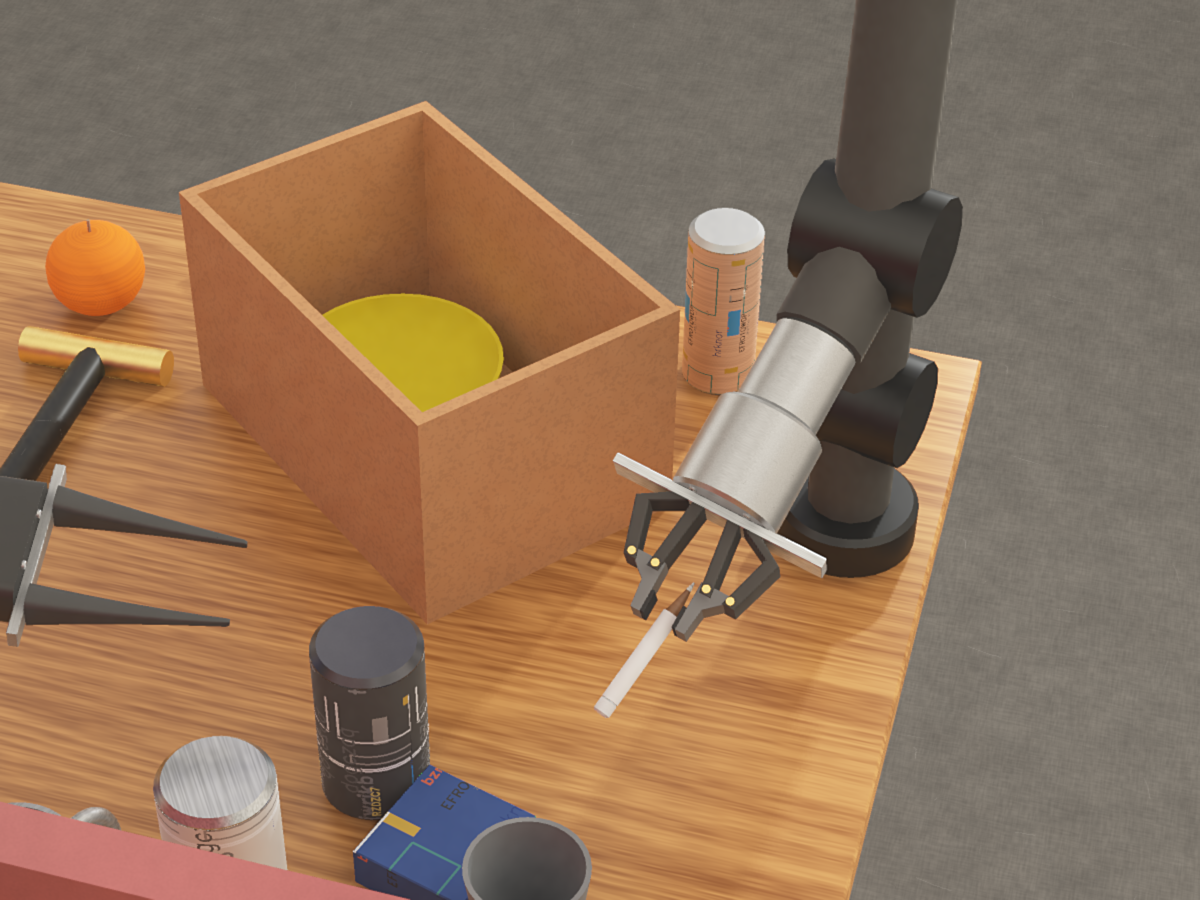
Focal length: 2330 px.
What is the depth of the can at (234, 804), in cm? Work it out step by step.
Actual size ≈ 6.4 cm
Endpoints: (157, 813), (278, 799)
Size in the image = √((278 − 157)² + (813 − 799)²) = 122 px
Depth = focal length × actual size ÷ size in the image = 2330 × 6.4 ÷ 122 = 122.2 cm
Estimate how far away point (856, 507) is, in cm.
153.5
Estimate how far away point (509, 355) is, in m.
1.70
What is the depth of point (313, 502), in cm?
160.3
